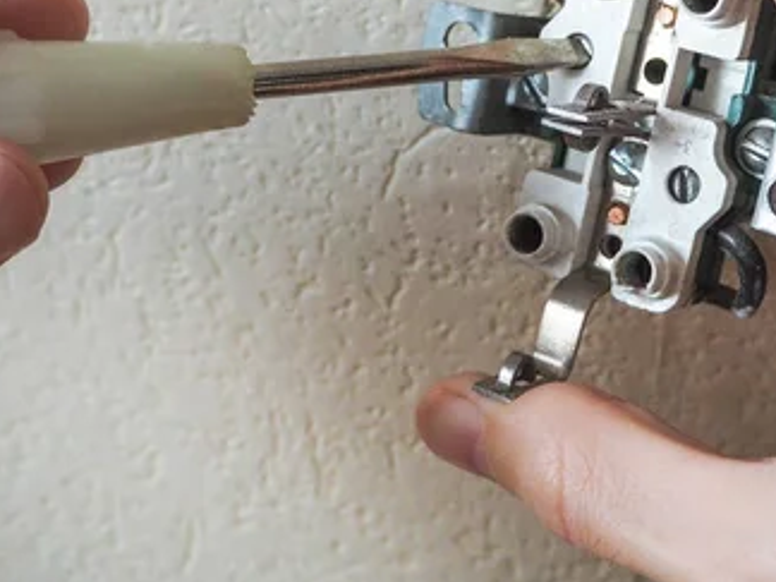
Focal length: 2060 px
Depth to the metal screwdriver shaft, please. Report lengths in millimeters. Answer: 327 mm or so.
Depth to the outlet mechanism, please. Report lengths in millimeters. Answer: 348 mm or so.
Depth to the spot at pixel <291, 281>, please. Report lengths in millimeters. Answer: 399 mm or so.
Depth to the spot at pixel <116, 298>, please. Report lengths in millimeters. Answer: 403 mm or so.
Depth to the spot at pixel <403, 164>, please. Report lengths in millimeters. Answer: 391 mm or so.
